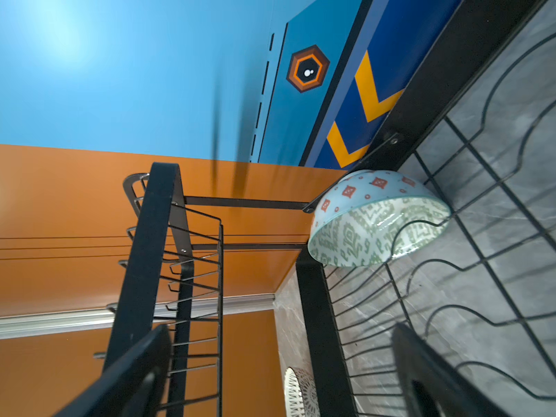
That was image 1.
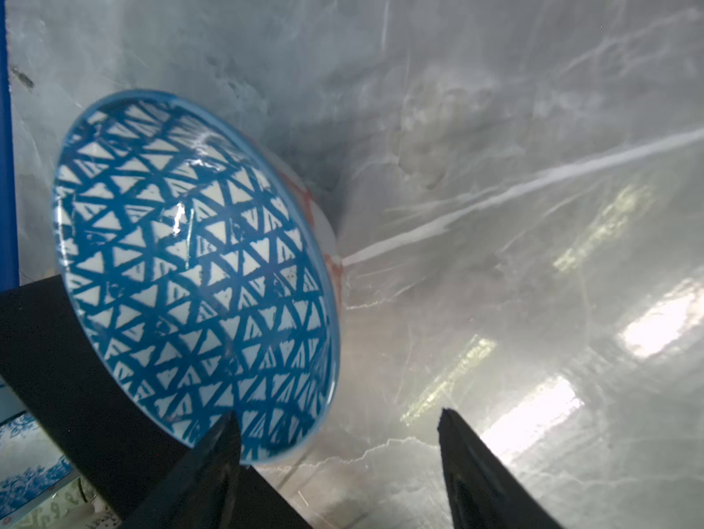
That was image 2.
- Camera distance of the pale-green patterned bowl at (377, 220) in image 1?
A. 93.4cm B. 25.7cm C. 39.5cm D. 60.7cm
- B
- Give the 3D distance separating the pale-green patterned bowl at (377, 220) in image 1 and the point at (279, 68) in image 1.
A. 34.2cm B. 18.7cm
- B
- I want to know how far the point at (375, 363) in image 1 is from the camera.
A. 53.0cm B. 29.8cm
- B
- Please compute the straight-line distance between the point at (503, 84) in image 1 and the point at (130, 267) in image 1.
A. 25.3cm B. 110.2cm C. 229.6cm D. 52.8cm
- A
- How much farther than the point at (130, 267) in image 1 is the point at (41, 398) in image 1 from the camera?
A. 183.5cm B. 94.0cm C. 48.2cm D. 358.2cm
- C
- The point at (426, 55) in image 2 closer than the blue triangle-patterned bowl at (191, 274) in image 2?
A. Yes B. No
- A
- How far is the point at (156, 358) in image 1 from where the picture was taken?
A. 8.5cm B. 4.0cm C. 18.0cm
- A
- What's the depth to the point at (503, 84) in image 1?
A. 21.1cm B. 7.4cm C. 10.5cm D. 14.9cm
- D
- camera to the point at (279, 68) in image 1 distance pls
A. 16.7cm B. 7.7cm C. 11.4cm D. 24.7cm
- D
